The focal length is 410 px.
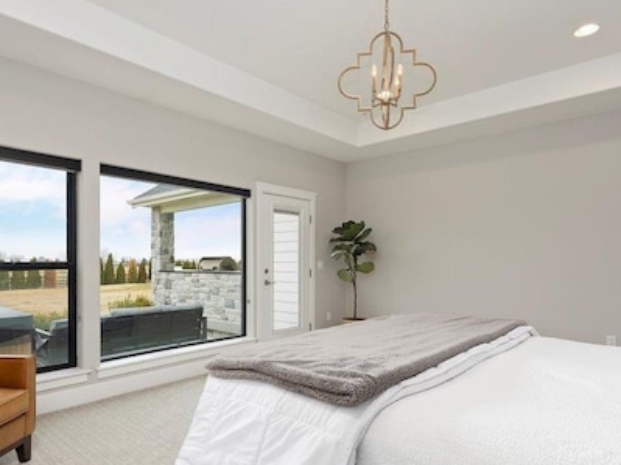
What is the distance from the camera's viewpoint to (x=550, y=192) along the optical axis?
174 inches

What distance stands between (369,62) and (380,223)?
2391 mm

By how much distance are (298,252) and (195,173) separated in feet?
5.66

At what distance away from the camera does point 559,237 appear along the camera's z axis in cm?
433

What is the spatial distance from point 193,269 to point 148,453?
226 centimetres

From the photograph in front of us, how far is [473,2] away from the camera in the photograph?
2907mm

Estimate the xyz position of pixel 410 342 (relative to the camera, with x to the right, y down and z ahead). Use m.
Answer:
(0.45, 0.51, 1.85)

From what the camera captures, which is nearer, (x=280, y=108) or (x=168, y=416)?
(x=168, y=416)

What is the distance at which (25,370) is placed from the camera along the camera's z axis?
2.18m

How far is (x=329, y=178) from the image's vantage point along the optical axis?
18.9 feet

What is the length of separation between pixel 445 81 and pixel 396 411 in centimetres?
363

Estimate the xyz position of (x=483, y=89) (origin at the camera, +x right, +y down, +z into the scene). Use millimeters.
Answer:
(1693, -1396, 4284)

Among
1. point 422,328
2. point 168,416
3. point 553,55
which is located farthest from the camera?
point 553,55

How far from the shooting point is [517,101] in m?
4.12

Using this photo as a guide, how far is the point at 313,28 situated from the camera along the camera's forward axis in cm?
316

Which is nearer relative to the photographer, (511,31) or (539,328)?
(511,31)

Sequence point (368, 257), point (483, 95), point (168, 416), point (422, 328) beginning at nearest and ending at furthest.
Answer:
point (422, 328), point (168, 416), point (483, 95), point (368, 257)

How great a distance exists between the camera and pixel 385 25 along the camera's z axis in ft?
9.81

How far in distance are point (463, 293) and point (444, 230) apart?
77cm

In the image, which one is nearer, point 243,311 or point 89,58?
point 89,58

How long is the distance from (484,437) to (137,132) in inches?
141

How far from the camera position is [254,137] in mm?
4726

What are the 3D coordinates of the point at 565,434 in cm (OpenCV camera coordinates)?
(64, 52, 104)
